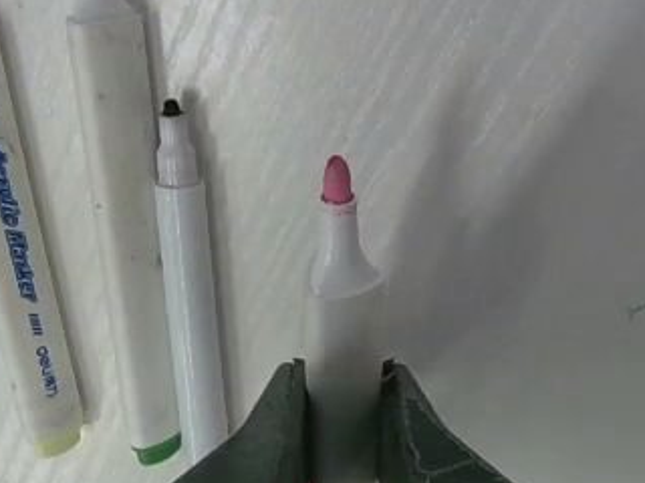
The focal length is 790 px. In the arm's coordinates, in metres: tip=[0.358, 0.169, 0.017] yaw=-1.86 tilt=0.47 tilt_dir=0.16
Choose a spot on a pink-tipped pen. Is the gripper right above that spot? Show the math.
Pink-tipped pen: pixel (343, 302)
Spot straight below the gripper: (346, 373)
Error right in the picture ~ 0.003 m
Error up in the picture ~ 0.024 m
Picture right, in the arm's axes = (cos(yaw), sin(yaw)) = (cos(-1.86), sin(-1.86)) = (-0.285, -0.958)
Picture up, in the arm's axes = (-sin(yaw), cos(yaw)) = (0.958, -0.285)
Move = error right * picture right + error up * picture up = 0.003 * (-0.285, -0.958) + 0.024 * (0.958, -0.285) = (0.022, -0.010) m
New position = tip + move = (0.358, 0.169) + (0.022, -0.010) = (0.380, 0.159) m
Length of the move = sqrt(0.022**2 + (-0.010)**2) = 0.024 m
Lined up (within 0.02 m)? 0.024 >= 0.02, so no
